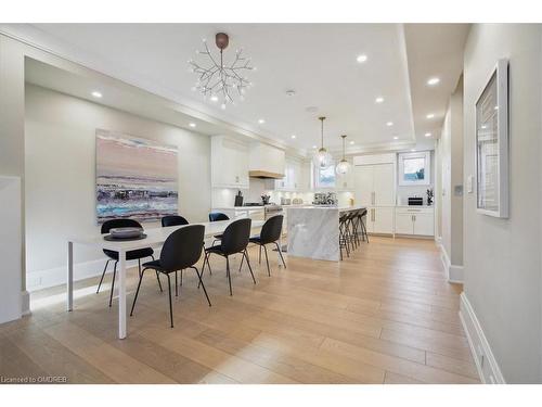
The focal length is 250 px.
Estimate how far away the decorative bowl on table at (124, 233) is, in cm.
219.3
